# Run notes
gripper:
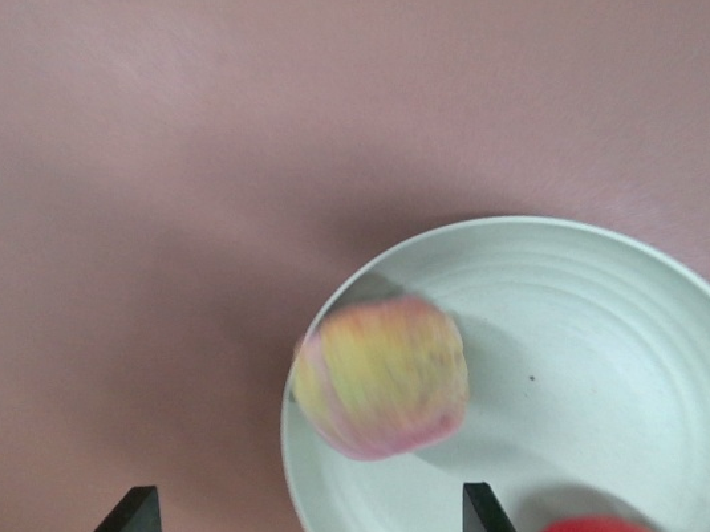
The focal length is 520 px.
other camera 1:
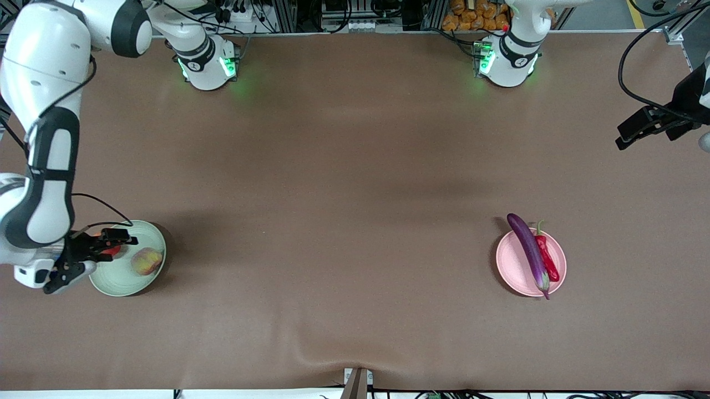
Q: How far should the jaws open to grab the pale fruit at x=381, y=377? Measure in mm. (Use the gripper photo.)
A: 80 millimeters
